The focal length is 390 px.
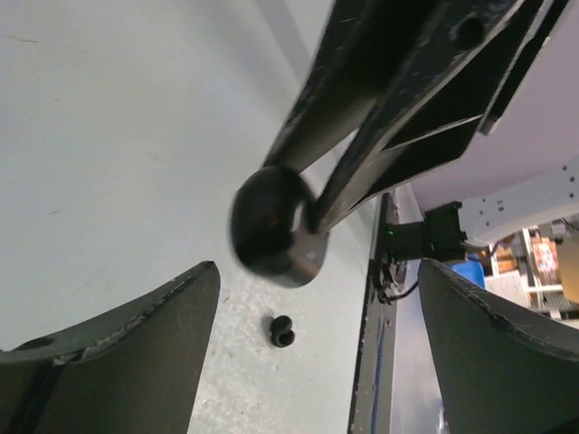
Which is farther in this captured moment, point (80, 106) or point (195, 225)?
point (195, 225)

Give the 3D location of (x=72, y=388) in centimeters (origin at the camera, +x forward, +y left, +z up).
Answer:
(6.7, 3.6, -2.8)

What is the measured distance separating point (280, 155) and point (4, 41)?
137mm

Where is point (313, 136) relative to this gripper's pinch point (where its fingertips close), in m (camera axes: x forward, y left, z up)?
(0.002, 0.001, 0.050)

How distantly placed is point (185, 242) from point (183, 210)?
2.1 centimetres

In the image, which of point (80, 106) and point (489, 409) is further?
point (80, 106)

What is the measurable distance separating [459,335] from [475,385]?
0.044 feet

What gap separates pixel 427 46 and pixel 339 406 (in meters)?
0.386

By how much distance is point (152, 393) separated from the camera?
9.5 cm

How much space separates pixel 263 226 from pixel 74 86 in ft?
0.480

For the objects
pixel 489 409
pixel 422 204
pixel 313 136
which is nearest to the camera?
pixel 489 409

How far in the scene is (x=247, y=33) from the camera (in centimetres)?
36.4

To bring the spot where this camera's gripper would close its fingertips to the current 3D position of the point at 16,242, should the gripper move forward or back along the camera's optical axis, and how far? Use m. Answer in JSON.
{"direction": "forward", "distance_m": 0.022}

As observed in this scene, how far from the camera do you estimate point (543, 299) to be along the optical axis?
12.892 feet

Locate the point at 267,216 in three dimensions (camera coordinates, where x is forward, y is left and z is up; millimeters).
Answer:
(124, 7, 0)

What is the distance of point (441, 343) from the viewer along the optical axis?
114mm

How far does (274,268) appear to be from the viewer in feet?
0.423

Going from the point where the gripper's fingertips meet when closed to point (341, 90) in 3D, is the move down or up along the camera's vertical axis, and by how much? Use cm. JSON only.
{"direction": "up", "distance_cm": 6.6}

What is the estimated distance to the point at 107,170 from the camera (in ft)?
0.702

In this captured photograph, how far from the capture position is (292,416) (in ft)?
1.076

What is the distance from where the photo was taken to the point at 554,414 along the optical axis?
5.7 centimetres

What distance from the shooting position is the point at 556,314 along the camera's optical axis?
3.863 meters

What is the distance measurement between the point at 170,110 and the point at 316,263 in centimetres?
16.9

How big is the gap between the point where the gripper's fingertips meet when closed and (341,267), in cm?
33.1

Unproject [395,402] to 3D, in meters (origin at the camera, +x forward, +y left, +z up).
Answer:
(0.558, -0.156, -0.273)

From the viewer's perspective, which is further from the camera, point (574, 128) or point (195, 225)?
point (574, 128)

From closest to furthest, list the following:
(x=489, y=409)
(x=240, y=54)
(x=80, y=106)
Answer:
(x=489, y=409) < (x=80, y=106) < (x=240, y=54)
